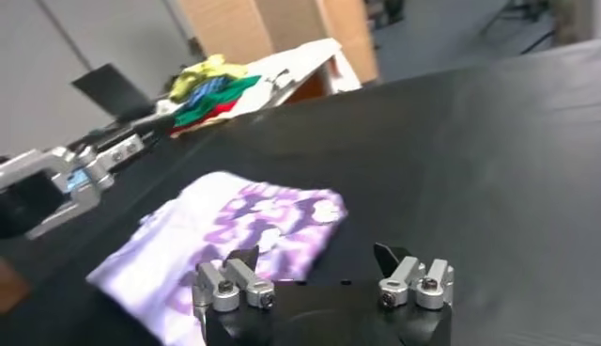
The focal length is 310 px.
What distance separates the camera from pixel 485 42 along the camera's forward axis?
2567mm

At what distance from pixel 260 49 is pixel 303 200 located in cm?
229.6

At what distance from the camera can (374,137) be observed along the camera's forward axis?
421 mm

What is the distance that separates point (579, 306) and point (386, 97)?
390 millimetres

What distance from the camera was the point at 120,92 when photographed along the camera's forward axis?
132.7 centimetres

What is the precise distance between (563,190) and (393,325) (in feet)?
0.667

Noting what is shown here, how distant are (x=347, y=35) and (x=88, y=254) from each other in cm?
231.7

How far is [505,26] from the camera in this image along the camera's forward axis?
268.1 cm

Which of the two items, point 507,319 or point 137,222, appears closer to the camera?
point 507,319

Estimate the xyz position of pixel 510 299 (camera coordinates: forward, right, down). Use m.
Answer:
(0.189, 0.129, 0.075)

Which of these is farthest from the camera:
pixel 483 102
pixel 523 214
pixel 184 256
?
pixel 483 102

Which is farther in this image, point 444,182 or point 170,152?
point 170,152

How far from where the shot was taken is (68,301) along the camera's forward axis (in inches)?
15.86

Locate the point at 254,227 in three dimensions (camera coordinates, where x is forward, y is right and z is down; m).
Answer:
(0.297, -0.046, 0.047)

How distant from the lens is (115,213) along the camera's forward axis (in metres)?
0.598

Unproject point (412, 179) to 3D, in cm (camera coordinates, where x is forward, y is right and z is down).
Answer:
(32.1, 11.5, 0.1)

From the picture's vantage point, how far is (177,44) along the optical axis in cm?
392.9

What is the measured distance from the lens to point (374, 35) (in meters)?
4.289

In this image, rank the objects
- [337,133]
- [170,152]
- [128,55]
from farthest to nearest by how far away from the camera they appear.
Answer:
[128,55] > [170,152] > [337,133]

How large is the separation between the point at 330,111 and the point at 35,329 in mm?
520

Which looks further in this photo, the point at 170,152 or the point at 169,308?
the point at 170,152

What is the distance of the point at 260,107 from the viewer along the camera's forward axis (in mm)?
845

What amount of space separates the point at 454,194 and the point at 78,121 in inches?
150.53
